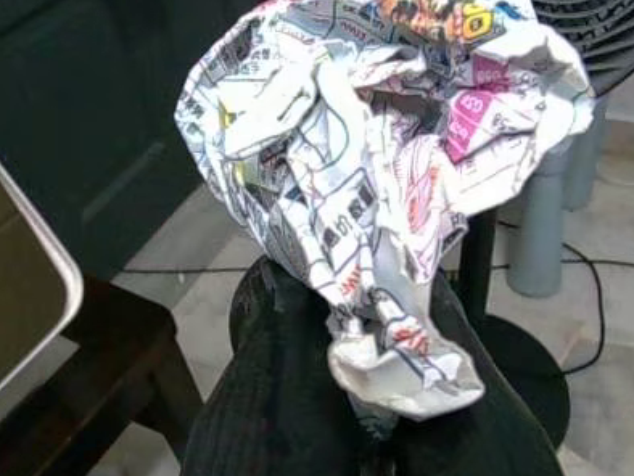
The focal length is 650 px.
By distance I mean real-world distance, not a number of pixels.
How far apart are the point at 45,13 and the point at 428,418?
1041 millimetres

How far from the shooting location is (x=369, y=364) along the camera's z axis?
0.062 meters

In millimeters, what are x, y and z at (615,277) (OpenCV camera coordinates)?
(470, 62, 1055)

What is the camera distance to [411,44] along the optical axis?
0.255 feet

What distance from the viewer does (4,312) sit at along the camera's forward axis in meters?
0.400

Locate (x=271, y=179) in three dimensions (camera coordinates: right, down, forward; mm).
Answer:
(-5, -7, 76)

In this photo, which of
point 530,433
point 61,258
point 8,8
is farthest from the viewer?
point 8,8

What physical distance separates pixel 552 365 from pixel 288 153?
3.093ft

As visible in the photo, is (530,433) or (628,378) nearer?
(530,433)

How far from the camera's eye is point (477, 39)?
3.01 inches

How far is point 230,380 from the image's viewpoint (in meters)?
0.066

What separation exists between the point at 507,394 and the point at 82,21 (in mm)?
1083

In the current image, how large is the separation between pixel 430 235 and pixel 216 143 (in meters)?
0.030

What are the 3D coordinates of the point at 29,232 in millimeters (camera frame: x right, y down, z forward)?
(-184, -4, 413)

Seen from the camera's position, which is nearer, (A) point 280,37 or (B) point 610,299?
(A) point 280,37

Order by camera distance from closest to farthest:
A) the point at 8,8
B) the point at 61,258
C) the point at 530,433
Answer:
the point at 530,433 < the point at 61,258 < the point at 8,8

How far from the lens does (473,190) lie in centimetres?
7.4

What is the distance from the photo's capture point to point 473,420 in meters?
0.063

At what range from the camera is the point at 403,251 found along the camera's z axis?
6.5 cm

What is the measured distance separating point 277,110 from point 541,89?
3.1 centimetres

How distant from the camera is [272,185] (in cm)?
7.6

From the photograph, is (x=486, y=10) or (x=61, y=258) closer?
(x=486, y=10)
